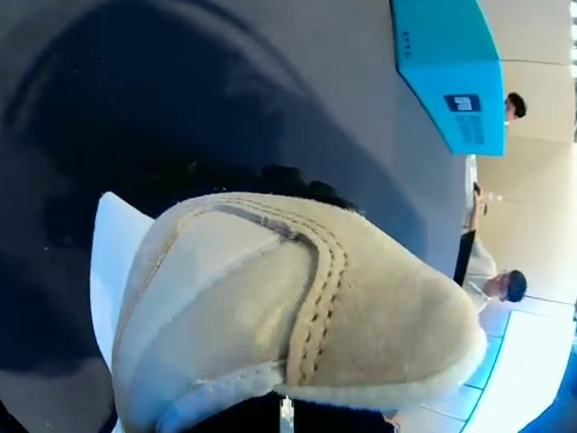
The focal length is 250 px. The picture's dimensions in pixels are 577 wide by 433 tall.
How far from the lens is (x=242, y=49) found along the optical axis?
0.387ft

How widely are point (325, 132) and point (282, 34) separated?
7.9 cm

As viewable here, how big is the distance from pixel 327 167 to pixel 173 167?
110mm

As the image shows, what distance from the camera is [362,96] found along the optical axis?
201 millimetres

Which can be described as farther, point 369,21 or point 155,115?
point 369,21

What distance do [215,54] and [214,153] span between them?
5.7 cm

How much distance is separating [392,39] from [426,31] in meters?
0.05

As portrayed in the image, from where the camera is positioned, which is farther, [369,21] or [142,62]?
[369,21]

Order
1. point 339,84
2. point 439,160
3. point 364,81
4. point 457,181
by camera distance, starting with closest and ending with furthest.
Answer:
point 339,84
point 364,81
point 439,160
point 457,181

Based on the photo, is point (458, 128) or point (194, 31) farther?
point (458, 128)

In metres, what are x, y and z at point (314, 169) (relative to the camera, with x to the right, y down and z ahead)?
(0.018, -0.033, 0.168)

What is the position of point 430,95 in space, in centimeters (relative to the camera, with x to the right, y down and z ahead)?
(20.8, -17.9, 28.7)

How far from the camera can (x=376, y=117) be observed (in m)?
0.22

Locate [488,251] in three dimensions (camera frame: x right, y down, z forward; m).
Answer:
(1.650, 0.277, 1.523)

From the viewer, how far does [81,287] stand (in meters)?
0.08

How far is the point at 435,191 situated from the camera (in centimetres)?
39.3

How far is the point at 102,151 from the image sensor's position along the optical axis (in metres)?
0.08

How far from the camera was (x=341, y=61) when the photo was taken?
0.18m

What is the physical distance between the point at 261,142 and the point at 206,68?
0.174 ft

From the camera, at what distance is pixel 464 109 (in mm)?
288

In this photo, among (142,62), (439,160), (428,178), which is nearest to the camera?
(142,62)

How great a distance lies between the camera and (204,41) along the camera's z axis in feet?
0.33

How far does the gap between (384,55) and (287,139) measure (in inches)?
7.93
